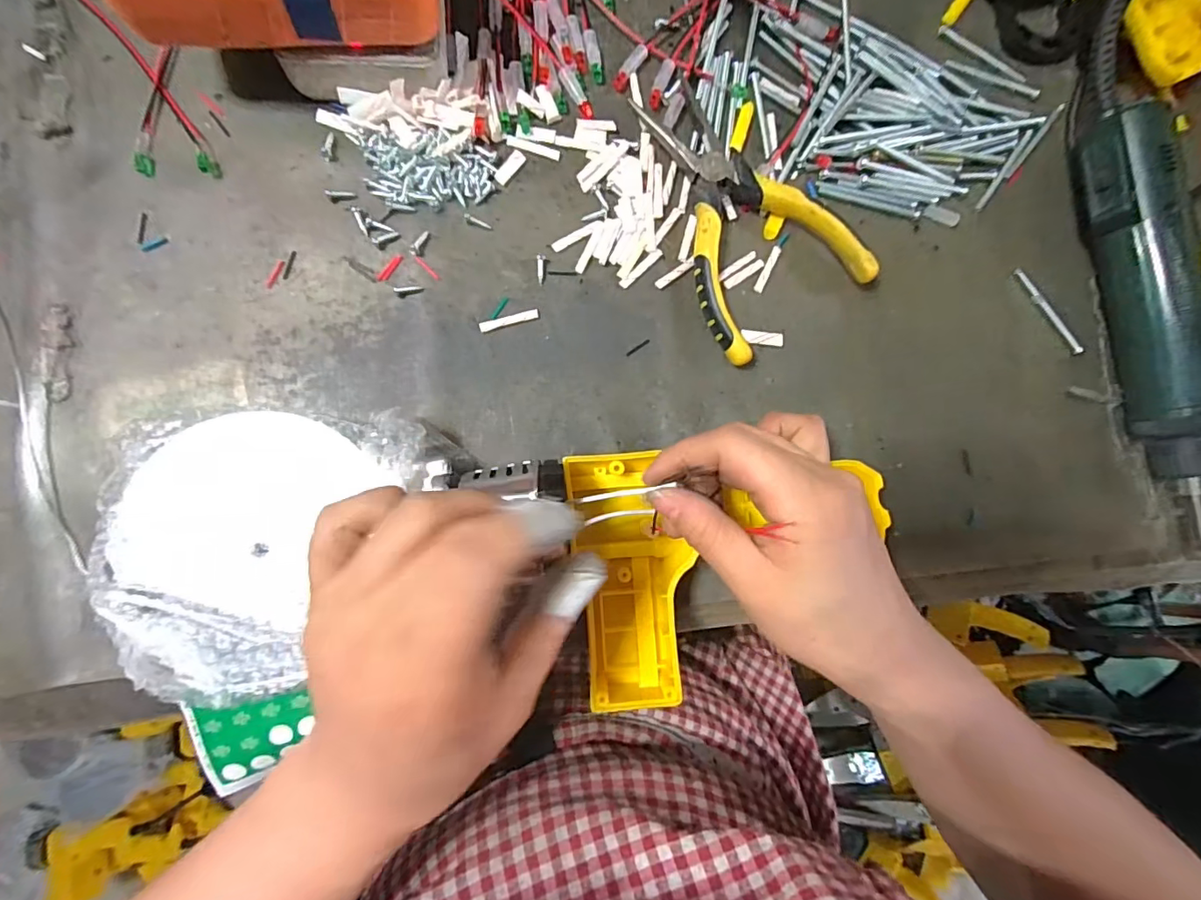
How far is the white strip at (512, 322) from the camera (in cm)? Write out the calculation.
Edges: (479, 329), (538, 313)
True span across the view ≈ 3.1 cm
Span in pixels = √((538 - 479)² + (329 - 313)²) = 61 px
Focal length ≈ 520 px
Depth = focal length × true span / span in pixels = 520 × 3.1 / 61 = 26.4 cm
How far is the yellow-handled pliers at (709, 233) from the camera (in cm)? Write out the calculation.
Edges: (629, 99), (877, 278)
True span across the view ≈ 16.4 cm
Span in pixels = √((877 - 629)² + (278 - 99)²) = 306 px
Depth = focal length × true span / span in pixels = 520 × 16.4 / 306 = 27.9 cm
